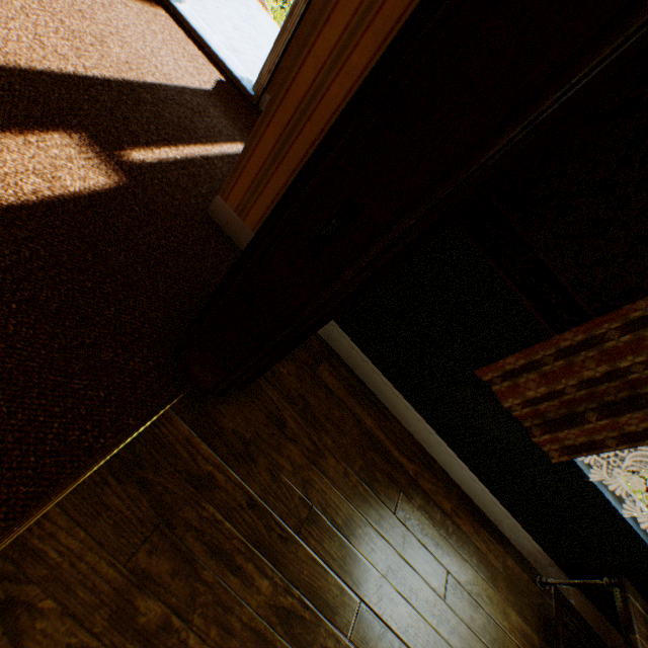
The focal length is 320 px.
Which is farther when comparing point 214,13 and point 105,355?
point 214,13

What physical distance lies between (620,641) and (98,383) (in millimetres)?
3945

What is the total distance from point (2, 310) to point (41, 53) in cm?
180

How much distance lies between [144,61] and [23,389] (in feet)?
8.89

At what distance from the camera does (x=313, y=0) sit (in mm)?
2748

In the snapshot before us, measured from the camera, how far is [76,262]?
1478mm

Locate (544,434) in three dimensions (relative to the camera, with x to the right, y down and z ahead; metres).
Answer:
(1.18, 0.60, 1.74)

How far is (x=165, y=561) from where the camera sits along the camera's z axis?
116 cm

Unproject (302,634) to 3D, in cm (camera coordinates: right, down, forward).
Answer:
(-9, 125, 131)

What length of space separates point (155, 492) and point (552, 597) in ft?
8.92

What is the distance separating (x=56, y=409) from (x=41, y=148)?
1.37 metres

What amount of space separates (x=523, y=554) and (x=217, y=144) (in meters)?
3.94

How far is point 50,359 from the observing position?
4.07 ft

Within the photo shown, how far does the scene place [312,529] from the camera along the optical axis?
1543 millimetres

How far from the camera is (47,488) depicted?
3.50 feet

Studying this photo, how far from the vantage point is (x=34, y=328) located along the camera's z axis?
1260mm

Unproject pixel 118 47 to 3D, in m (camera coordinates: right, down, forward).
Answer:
(-1.54, -2.08, 2.44)

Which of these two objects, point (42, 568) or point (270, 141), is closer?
point (42, 568)

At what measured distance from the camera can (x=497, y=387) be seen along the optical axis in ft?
5.79

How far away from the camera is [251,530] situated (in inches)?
54.3

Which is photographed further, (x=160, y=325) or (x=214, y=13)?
(x=214, y=13)

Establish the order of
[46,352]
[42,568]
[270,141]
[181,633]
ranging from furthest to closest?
[270,141] > [46,352] > [181,633] > [42,568]

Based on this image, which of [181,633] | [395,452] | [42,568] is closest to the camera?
[42,568]
